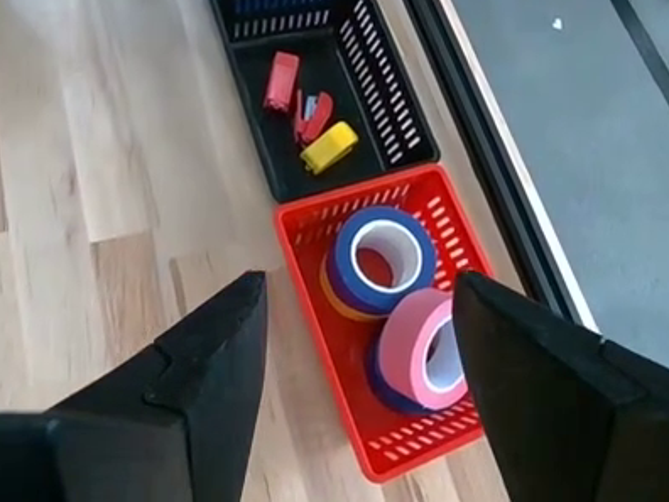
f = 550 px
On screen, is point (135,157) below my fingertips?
no

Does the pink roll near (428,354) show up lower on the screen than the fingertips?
yes

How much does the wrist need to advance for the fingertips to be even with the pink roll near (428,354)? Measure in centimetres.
15.4 cm

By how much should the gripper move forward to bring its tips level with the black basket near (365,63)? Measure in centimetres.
31.1 cm

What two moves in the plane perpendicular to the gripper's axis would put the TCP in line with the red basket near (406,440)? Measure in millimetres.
right: 42 mm, down: 180 mm

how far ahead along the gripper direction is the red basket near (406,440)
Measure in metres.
0.143 m

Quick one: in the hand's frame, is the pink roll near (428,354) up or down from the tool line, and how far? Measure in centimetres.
down: 13.0 cm

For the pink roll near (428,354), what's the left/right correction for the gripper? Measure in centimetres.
right: 5.2 cm

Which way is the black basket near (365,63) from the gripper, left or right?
right

